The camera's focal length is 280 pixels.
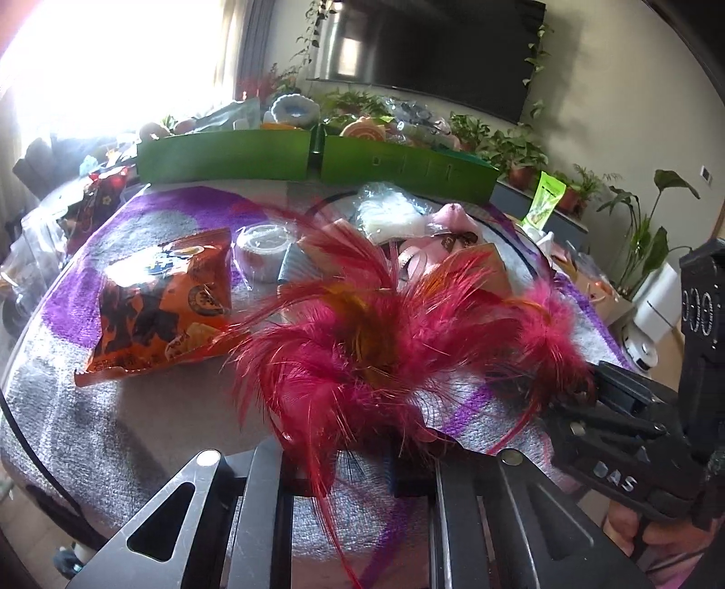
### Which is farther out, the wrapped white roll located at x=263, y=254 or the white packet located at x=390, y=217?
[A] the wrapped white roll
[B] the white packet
B

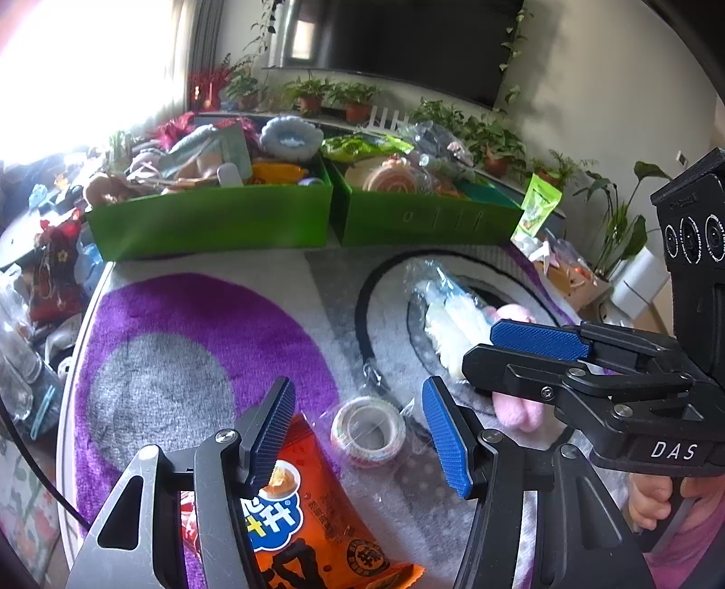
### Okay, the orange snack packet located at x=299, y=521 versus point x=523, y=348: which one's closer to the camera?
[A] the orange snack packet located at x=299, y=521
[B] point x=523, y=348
A

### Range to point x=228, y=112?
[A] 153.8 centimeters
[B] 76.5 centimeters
A

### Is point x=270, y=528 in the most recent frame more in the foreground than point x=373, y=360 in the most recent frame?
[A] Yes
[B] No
A

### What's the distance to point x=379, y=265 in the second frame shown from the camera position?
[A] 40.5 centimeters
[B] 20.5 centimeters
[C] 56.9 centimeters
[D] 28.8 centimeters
D

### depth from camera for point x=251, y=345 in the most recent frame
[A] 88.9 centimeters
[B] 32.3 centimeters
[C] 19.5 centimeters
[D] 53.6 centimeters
C

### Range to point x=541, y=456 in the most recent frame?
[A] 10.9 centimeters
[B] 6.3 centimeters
B

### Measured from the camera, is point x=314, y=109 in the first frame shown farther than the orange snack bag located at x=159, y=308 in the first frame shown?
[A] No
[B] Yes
B

